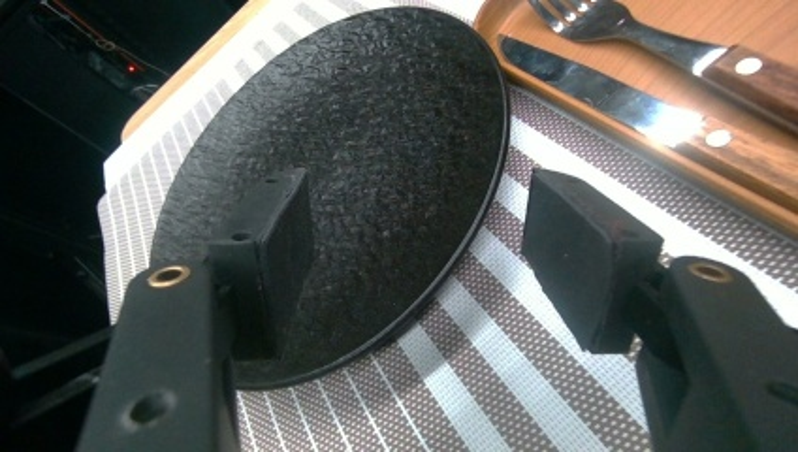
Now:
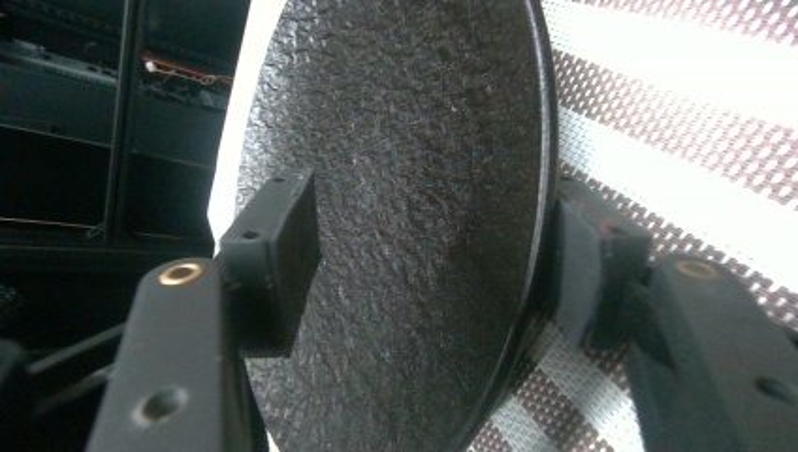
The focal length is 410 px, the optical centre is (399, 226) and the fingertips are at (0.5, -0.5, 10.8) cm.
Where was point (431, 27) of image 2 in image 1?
[434, 94]
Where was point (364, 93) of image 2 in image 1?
[360, 115]
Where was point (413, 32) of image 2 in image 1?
[417, 92]
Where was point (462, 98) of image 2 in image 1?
[443, 139]
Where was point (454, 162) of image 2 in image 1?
[426, 173]
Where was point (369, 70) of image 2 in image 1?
[371, 103]
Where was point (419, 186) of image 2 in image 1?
[391, 182]
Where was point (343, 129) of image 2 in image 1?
[331, 132]
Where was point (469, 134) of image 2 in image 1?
[443, 159]
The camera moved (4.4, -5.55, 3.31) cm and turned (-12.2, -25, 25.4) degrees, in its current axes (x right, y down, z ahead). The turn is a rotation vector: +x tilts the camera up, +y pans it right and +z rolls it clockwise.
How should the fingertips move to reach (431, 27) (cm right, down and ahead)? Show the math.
Match in image 1: (434, 94)
Lens distortion: small
Corrected for the turn = (434, 94) rotated by (12.2, 25, -25.4) degrees = (541, -80)
Parallax in x = 541 − 431 = 110 px
Pixels from centre = 541 − 399 = 142 px
Depth = (focal length × move right − pixels from centre × move ahead) / parallax = (410 × 4.4 − 142 × 3.31) / 110 = (1804 − 470.02) / 110 = 1333.98 / 110 = 12.1 cm
Right of the camera = (x − centre x) × depth / focal length = (431 − 399) × 12.1 / 410 = 0.9 cm
Down from the camera = (y − centre y) × depth / focal length = (27 − 226) × 12.1 / 410 = -5.9 cm
From the fingertips = (right, down, depth) − fingertips = (0.9, -5.9, 12.1) − (0.5, -0.5, 10.8) = (0.4, -5.4, 1.3) cm
Would the fingertips close on that exact spot? no
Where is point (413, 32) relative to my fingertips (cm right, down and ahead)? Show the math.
Match in image 1: (417, 92)
Lens distortion: small
Corrected for the turn = (417, 92) rotated by (12.2, 25, -25.4) degrees = (520, -68)
Parallax in x = 520 − 413 = 107 px
Pixels from centre = 520 − 399 = 121 px
Depth = (focal length × move right − pixels from centre × move ahead) / parallax = (410 × 4.4 − 121 × 3.31) / 107 = (1804 − 400.51) / 107 = 1403.49 / 107 = 13.1 cm
Right of the camera = (x − centre x) × depth / focal length = (413 − 399) × 13.1 / 410 = 0.4 cm
Down from the camera = (y − centre y) × depth / focal length = (32 − 226) × 13.1 / 410 = -6.2 cm
From the fingertips = (right, down, depth) − fingertips = (0.4, -6.2, 13.1) − (0.5, -0.5, 10.8) = (-0.1, -5.7, 2.3) cm
Would the fingertips close on that exact spot? no
